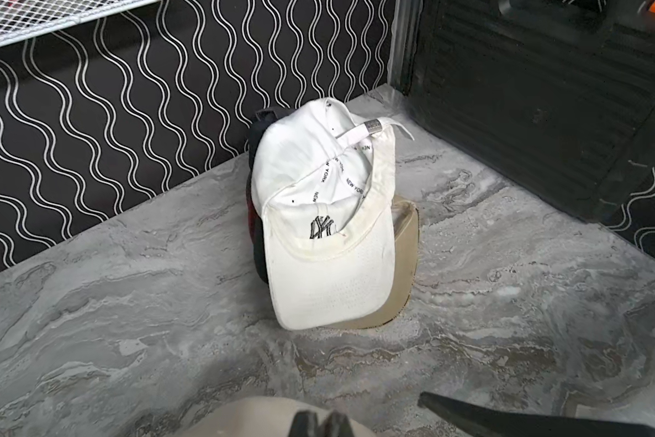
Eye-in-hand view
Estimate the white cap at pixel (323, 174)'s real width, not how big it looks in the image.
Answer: 15.7 centimeters wide.
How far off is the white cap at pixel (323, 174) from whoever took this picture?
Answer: 40.7 centimeters from the camera.
